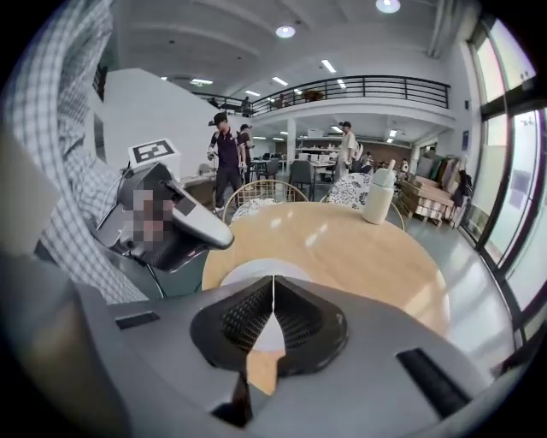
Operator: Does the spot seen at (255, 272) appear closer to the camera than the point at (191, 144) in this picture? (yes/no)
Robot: Yes.
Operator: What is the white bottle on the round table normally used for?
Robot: It is normally used for holding a drink.
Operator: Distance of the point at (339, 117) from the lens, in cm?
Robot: 336.8
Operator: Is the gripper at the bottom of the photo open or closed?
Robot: Closed or nearly closed
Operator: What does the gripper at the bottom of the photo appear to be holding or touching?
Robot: Possibly a flat white object
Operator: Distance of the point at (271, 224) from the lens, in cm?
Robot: 37.6
